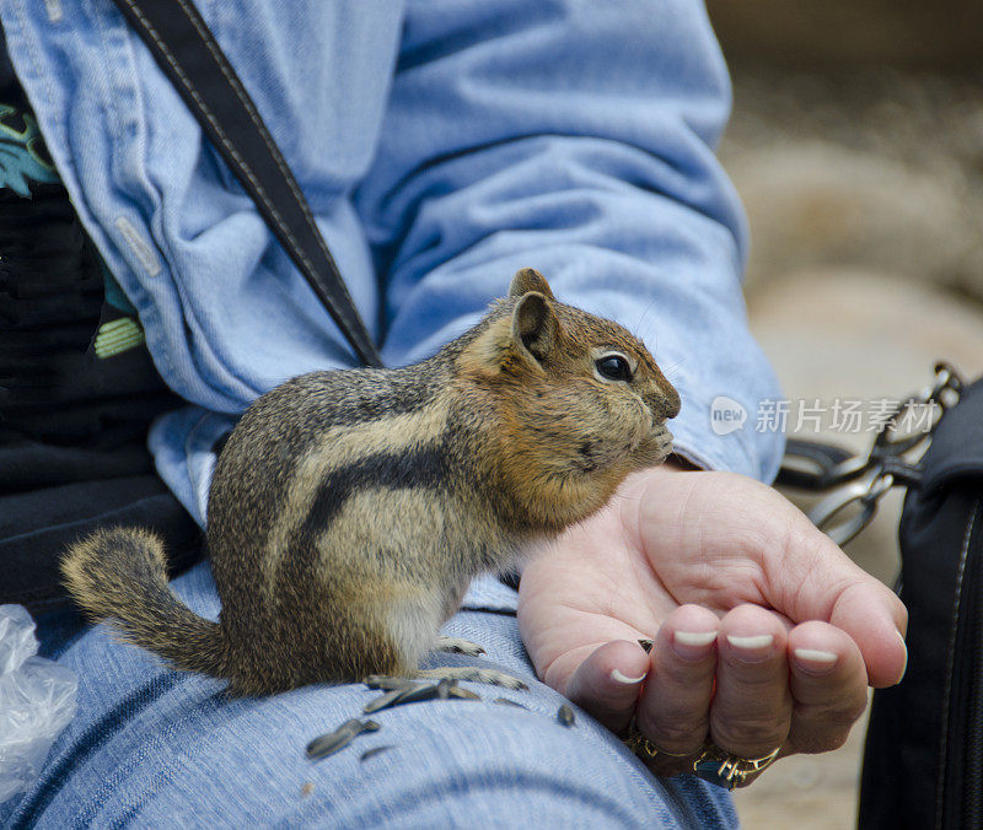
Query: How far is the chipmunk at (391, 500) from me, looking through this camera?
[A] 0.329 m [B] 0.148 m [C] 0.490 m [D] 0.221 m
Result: [A]
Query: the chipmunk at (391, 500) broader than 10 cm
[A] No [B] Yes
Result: [A]
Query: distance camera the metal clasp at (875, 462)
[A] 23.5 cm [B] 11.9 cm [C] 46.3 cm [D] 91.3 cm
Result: [C]
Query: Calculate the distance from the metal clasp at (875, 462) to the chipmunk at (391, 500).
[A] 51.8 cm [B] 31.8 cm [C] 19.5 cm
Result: [C]
